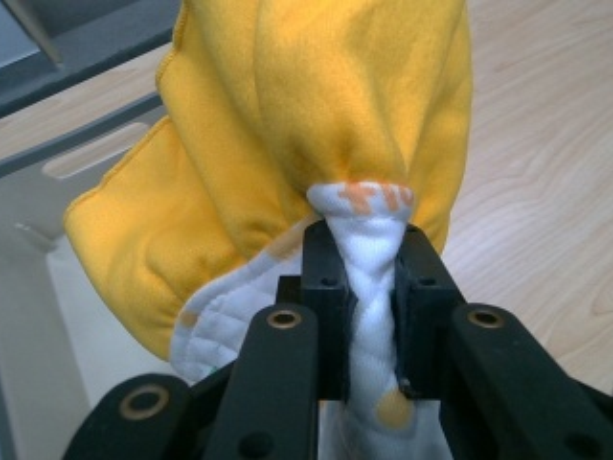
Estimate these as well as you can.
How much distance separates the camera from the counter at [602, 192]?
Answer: 35 cm
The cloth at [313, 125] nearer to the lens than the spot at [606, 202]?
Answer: yes
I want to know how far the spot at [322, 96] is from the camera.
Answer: 8 cm
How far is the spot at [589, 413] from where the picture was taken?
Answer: 5 cm
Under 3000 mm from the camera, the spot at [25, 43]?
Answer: yes
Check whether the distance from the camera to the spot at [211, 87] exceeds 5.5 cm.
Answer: yes
